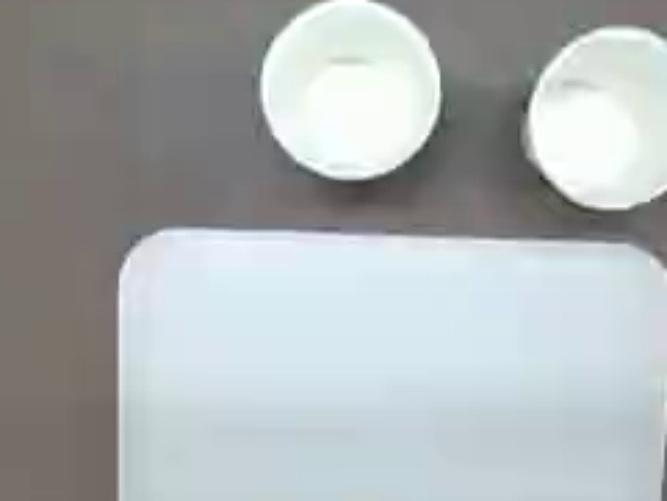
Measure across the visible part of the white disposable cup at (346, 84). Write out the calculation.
True span ≈ 8.5 cm
Opposite edges: (287, 25), (414, 152)
Span in pixels = √((414 − 287)² + (152 − 25)²) = 180 px
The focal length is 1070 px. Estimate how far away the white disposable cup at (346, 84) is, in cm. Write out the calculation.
Distance = focal length × true span ÷ span in pixels = 1070 × 8.5 ÷ 180 = 50.5 cm
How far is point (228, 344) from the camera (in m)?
0.599
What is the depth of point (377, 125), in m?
0.550
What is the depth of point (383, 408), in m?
0.603
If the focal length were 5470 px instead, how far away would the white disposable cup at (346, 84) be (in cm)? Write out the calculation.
Distance = focal length × true span ÷ span in pixels = 5470 × 8.5 ÷ 180 = 258.3 cm
